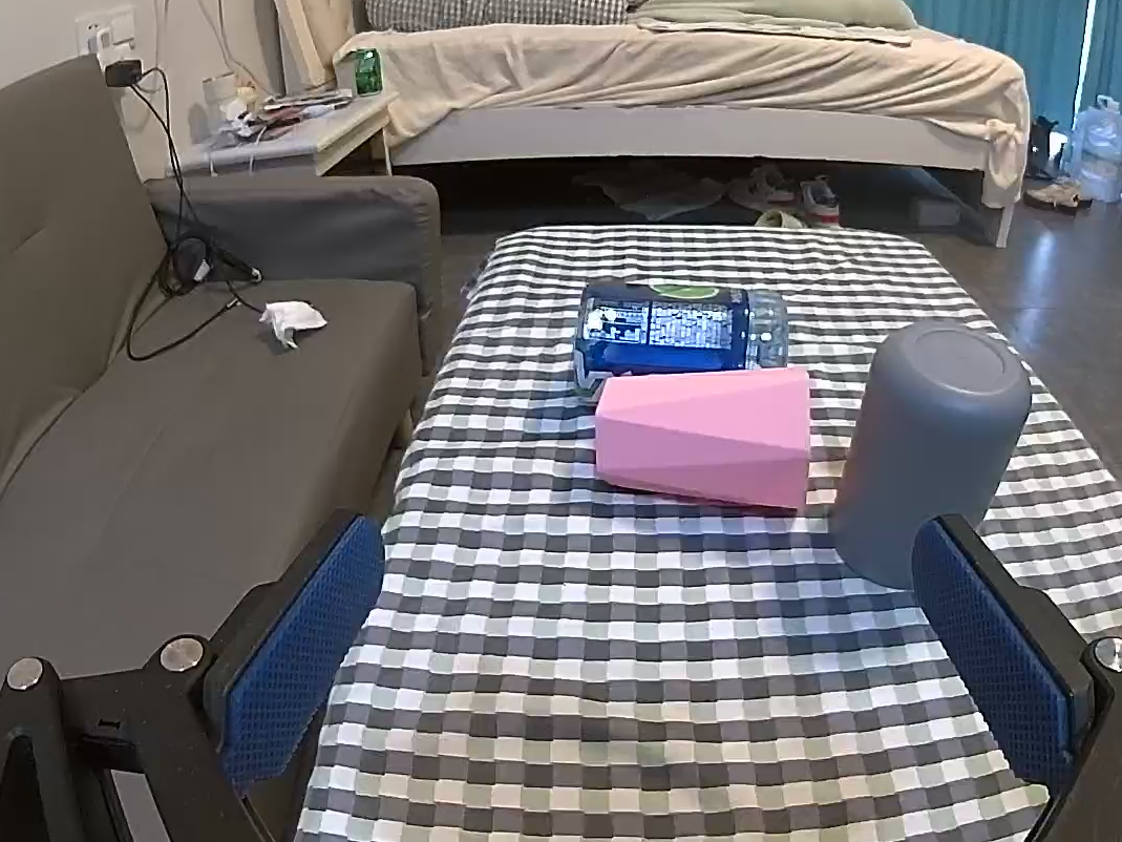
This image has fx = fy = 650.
> 10cm of clearance, enough for the pink faceted cup?
A: Yes
B: No
A
> Which is the more faraway one, the pink faceted cup or the bed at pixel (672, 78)?
A: the pink faceted cup
B: the bed
B
> So how long's the pink faceted cup?
A: 9.5cm
B: 5.6cm
C: 3.3cm
D: 1.9cm
A
